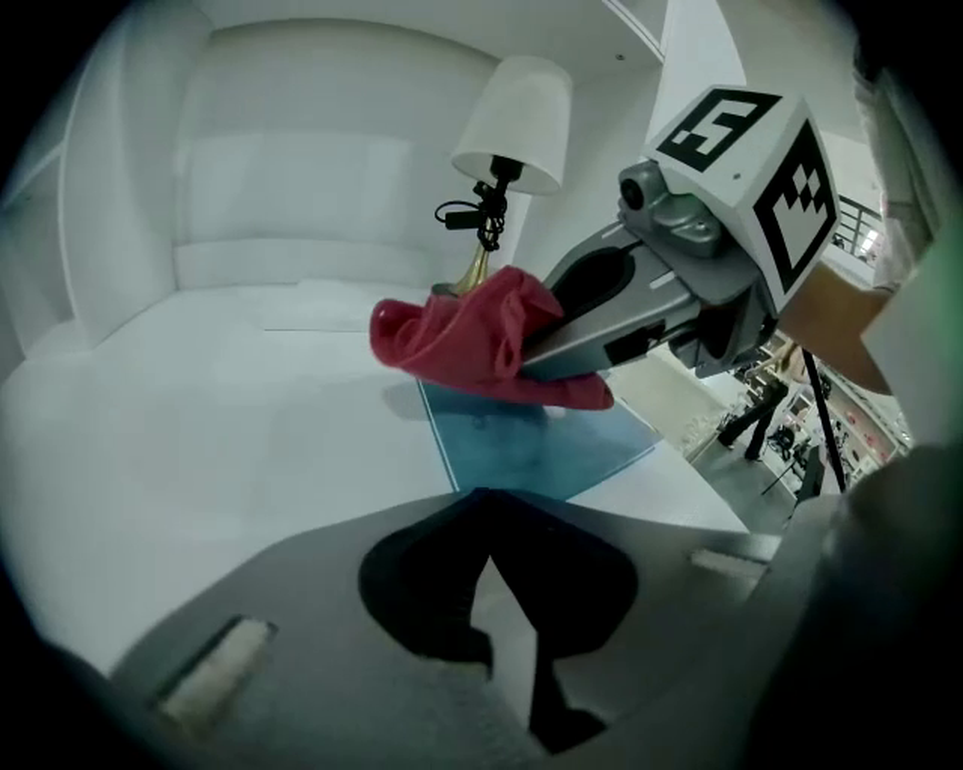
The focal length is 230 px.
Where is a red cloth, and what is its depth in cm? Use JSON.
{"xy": [462, 343], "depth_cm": 10.7}
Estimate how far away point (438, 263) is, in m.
0.402
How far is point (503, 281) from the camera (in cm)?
11.1
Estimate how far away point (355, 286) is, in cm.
32.9
